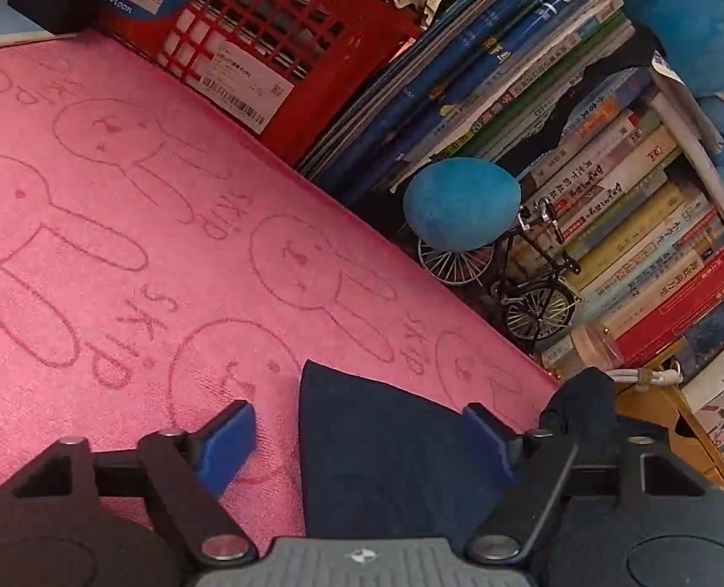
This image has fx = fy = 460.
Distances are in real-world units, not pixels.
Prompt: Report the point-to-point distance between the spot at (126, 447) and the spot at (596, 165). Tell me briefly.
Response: The distance is about 36.0 centimetres.

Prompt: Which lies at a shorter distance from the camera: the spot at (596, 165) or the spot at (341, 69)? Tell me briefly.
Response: The spot at (341, 69) is in front.

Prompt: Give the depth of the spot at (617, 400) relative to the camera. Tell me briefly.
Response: I'd say 40.2 centimetres.

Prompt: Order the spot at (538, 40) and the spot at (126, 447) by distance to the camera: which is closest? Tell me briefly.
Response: Should be the spot at (126, 447).

